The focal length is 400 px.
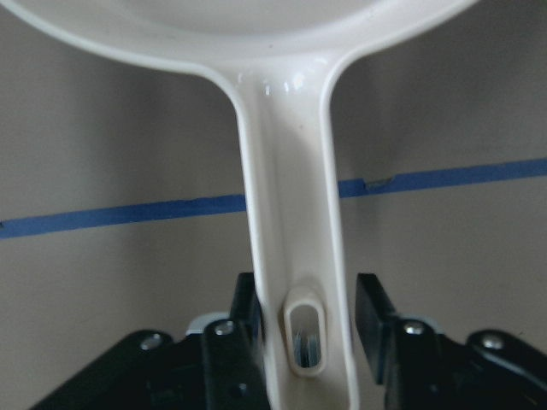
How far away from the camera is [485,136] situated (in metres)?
0.204

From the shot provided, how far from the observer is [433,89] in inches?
7.77

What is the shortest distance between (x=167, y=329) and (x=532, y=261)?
8.23 inches

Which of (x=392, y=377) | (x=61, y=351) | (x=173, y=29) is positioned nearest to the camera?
(x=392, y=377)

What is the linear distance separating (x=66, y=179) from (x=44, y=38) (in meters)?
0.067

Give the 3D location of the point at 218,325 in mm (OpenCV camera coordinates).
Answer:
(-16, 32, 105)

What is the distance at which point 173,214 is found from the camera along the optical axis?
20.6 centimetres

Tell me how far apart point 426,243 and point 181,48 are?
15.9 cm

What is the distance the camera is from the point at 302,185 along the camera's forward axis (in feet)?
0.481

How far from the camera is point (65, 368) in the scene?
22.5cm

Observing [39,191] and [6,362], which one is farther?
[6,362]

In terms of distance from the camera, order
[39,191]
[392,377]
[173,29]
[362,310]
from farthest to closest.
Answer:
[39,191] > [173,29] > [362,310] > [392,377]

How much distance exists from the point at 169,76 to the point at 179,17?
29mm

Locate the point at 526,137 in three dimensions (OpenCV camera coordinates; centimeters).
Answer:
(13.0, -3.5, 20.6)

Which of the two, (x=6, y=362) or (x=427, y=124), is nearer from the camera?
(x=427, y=124)

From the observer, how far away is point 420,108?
0.199 metres

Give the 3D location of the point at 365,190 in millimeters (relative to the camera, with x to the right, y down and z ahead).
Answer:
(46, -7, 208)

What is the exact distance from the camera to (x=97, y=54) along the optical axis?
0.556ft

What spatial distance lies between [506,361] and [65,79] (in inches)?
8.09

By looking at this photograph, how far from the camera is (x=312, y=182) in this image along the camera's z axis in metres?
0.146

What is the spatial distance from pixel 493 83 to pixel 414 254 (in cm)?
9.6

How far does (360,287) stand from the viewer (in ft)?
0.450

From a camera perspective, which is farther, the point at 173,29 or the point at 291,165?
the point at 173,29
